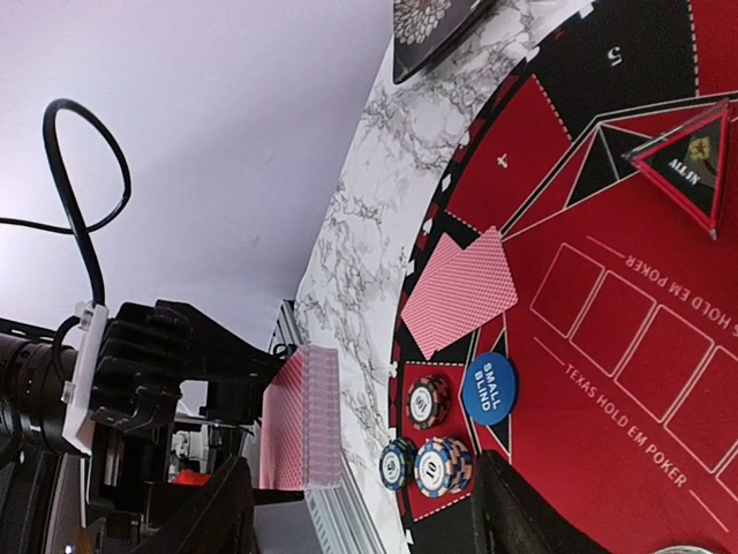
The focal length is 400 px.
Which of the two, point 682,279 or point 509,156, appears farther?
point 509,156

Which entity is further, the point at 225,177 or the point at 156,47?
the point at 225,177

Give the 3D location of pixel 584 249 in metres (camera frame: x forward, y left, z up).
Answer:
(0.203, -0.128, 0.014)

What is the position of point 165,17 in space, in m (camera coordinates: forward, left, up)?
(0.452, 0.284, 0.375)

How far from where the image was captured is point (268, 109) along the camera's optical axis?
0.563 m

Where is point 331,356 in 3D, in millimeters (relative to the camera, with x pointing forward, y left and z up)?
(175, 12, -37)

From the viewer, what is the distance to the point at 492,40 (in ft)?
1.008

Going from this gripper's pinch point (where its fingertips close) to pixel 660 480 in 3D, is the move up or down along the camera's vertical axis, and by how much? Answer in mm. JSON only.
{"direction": "down", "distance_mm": 44}

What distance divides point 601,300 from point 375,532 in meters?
0.294

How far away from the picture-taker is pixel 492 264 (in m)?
0.269

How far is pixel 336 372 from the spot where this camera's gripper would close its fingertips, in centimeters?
7.9

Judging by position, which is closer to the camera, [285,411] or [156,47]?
[285,411]

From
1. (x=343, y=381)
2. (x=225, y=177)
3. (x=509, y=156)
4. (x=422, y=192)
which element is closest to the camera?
(x=509, y=156)

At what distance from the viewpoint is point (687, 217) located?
0.479ft

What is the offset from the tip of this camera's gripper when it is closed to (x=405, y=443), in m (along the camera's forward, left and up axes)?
(0.213, -0.037, -0.088)

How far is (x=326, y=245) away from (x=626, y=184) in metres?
0.446

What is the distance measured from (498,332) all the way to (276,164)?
47.5cm

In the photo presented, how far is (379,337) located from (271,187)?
0.351 meters

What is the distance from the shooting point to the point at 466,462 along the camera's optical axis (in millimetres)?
242

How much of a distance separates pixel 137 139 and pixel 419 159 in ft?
1.417

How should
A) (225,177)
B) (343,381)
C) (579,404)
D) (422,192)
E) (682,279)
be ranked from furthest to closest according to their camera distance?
(225,177), (343,381), (422,192), (579,404), (682,279)

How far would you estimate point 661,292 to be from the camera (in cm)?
15.5

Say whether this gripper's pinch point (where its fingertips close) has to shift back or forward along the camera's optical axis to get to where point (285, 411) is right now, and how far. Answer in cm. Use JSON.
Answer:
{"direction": "forward", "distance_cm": 8.9}

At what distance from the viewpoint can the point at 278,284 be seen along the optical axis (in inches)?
28.44

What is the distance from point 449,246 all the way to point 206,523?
0.285 metres

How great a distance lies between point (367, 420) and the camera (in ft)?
1.261

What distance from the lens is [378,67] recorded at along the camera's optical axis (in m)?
0.573
